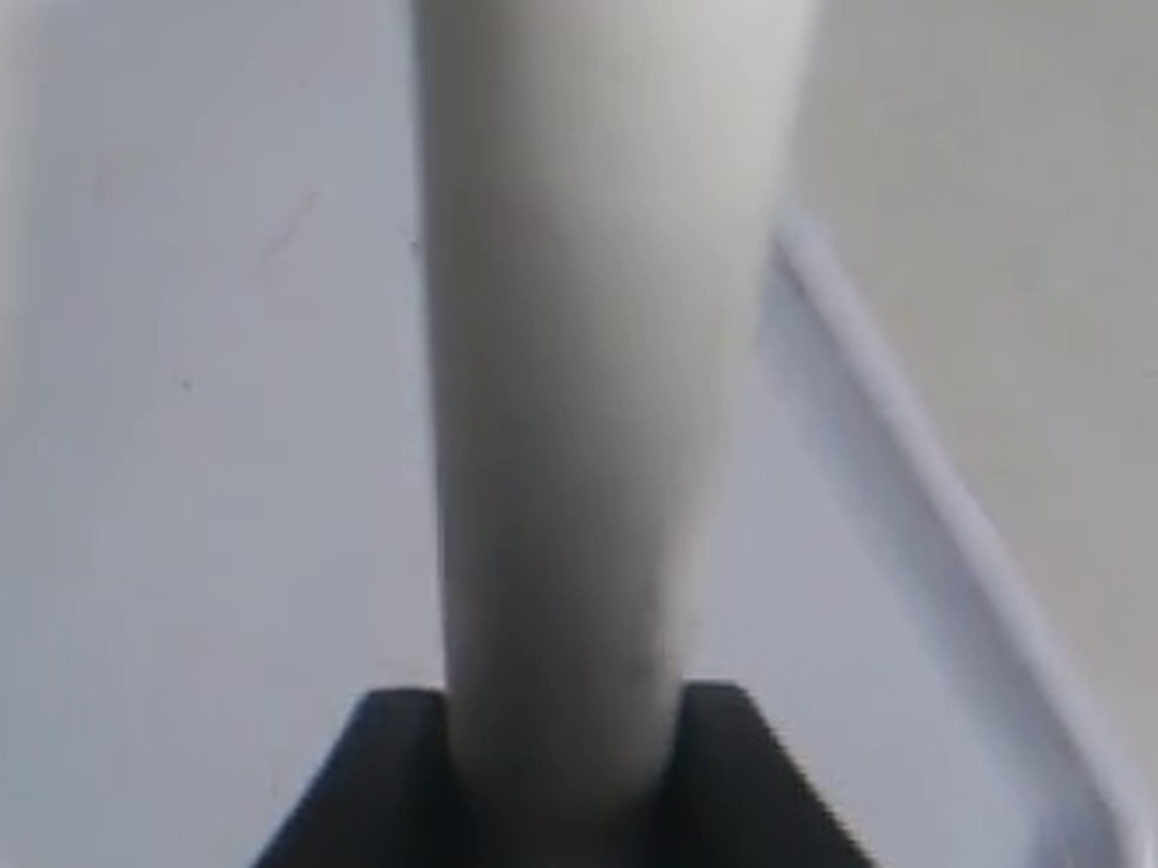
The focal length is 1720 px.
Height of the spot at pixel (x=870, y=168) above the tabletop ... 0.00 meters.
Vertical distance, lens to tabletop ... 0.31 meters.
